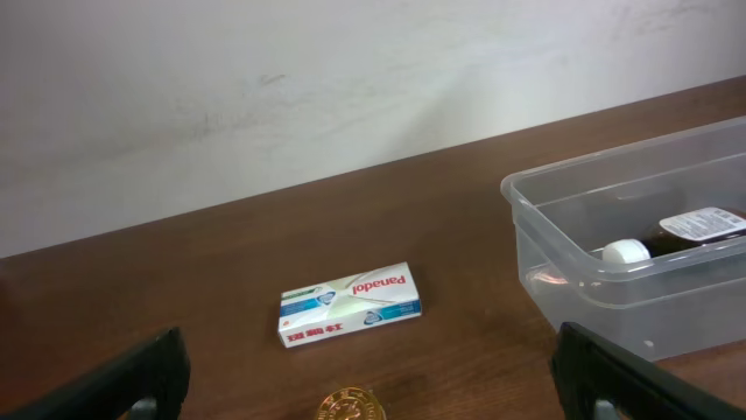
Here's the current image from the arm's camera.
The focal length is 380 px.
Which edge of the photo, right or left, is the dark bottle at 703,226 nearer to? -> right
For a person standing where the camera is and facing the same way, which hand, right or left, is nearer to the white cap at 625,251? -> right
